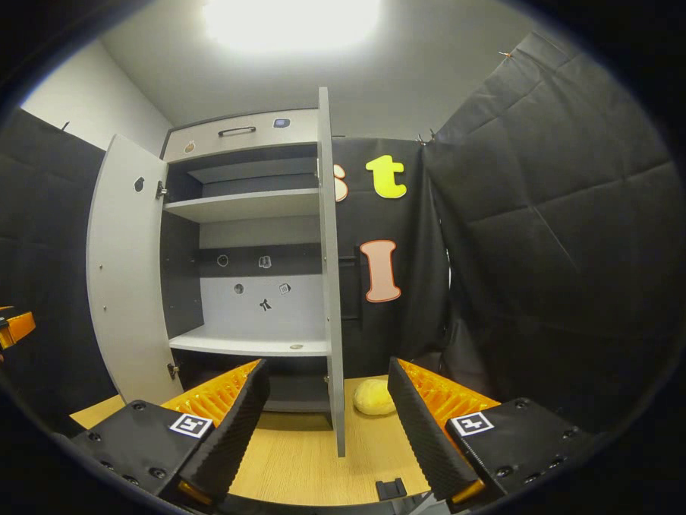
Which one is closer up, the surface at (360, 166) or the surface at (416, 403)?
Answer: The surface at (416, 403)
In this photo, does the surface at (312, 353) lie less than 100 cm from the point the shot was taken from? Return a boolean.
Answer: True
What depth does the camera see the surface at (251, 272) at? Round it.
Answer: 83 cm
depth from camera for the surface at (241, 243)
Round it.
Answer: 83 cm
